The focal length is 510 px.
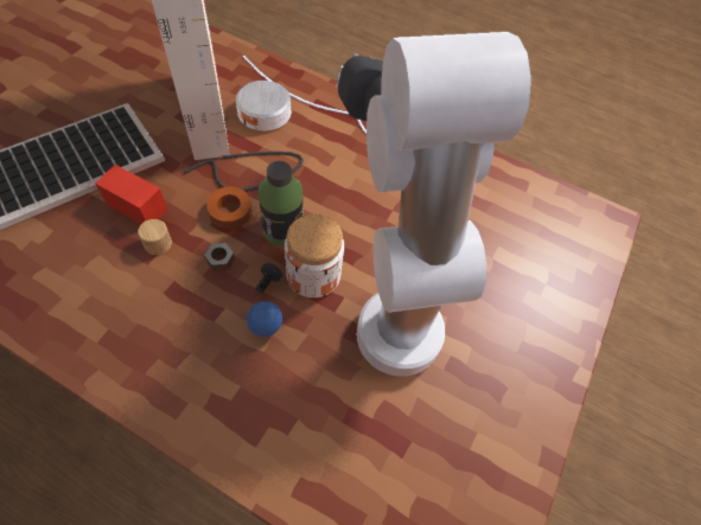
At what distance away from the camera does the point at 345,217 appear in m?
0.733

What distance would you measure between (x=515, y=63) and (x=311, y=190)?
0.438 m

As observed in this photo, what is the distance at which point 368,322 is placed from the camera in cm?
61.3

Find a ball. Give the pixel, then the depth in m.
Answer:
[265, 319], 0.599 m

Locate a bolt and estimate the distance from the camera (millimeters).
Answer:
[268, 276], 653 millimeters

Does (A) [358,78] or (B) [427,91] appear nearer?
(B) [427,91]

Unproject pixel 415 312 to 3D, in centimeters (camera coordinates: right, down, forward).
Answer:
(6.5, 5.0, 51.4)

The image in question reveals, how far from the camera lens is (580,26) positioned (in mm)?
2112

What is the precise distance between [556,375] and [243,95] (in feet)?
1.972

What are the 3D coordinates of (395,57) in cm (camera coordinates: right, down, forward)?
(3.2, -14.6, 36.2)

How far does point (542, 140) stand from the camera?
1756mm

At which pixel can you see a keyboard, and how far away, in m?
[52, 170], 0.720 m

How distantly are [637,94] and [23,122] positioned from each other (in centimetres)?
198.6

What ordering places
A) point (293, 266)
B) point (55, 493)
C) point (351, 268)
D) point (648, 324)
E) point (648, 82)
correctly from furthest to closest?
1. point (648, 82)
2. point (648, 324)
3. point (55, 493)
4. point (351, 268)
5. point (293, 266)

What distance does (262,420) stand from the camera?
1.904 ft

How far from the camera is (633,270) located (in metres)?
1.508

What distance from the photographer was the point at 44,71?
839 mm

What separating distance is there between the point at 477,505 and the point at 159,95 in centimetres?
74.8

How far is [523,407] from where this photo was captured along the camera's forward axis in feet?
2.004

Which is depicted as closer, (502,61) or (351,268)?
(502,61)
